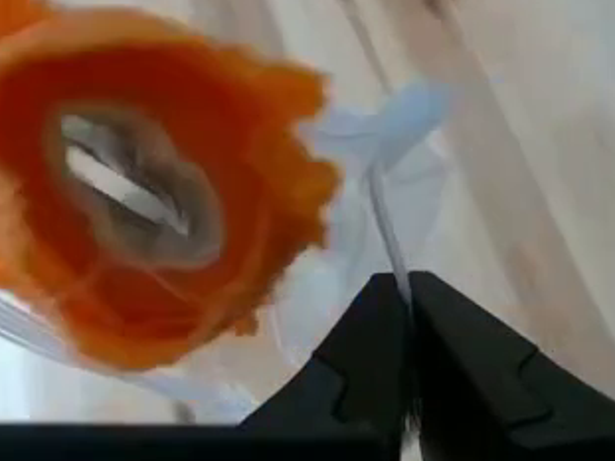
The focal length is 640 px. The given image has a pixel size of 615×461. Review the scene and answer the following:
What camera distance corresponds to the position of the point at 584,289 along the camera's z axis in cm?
26.8

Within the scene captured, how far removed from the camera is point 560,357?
0.267 m

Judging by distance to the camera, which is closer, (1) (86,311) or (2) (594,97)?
(1) (86,311)

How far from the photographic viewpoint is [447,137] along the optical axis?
301 millimetres

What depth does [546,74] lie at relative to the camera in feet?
0.945

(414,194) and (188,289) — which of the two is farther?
(414,194)

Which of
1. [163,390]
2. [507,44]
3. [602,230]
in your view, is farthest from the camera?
[163,390]

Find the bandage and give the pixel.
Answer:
(119,196)

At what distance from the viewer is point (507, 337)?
0.256 ft

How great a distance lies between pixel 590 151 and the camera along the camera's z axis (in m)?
0.275

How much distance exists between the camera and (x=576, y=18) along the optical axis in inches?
11.29

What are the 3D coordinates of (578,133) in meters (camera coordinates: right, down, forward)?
(0.122, -0.044, 0.278)

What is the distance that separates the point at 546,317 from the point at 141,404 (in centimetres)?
20.6

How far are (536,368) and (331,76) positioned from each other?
0.278m

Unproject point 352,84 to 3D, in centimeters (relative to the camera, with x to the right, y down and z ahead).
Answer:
(2.4, -7.5, 32.5)

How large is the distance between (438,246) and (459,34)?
0.347ft

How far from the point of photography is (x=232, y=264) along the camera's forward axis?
0.387 ft

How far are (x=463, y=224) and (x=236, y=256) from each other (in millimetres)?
194
